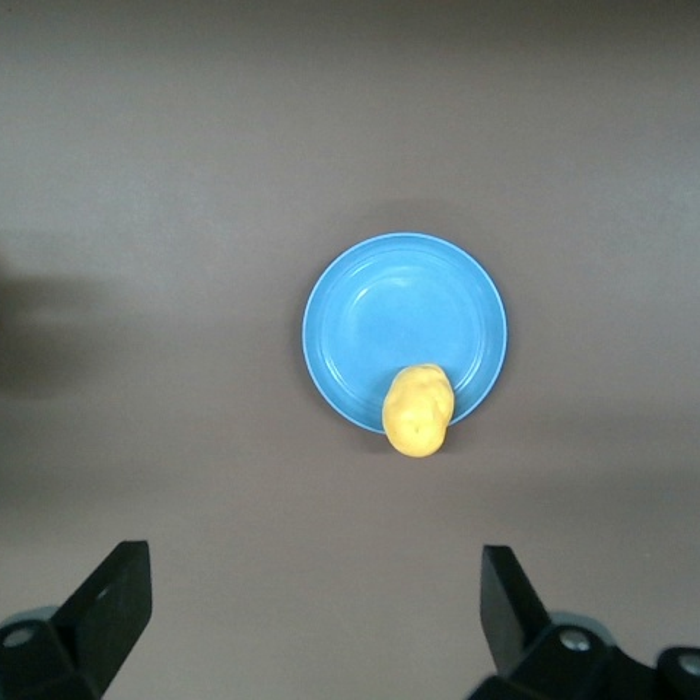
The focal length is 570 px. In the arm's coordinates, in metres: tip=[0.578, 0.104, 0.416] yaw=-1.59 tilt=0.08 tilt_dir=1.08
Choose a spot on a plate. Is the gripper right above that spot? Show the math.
Plate: pixel (397, 301)
Going straight down, the gripper lands at: (372, 378)
Error right in the image ≈ 0.026 m
Error up in the image ≈ 0.078 m
Image right, in the arm's axes = (cos(yaw), sin(yaw)) = (cos(-1.59), sin(-1.59)) = (-0.019, -1.000)
Image up, in the arm's axes = (-sin(yaw), cos(yaw)) = (1.000, -0.019)
Move = error right × image right + error up × image up = 0.026 × (-0.019, -1.000) + 0.078 × (1.000, -0.019) = (0.078, -0.027) m
New position = tip + move = (0.578, 0.104) + (0.078, -0.027) = (0.656, 0.077) m
Length of the move = √(0.078² + (-0.027)²) = 0.083 m
Lined up (within 0.02 m)? 0.083 ≥ 0.02, so no
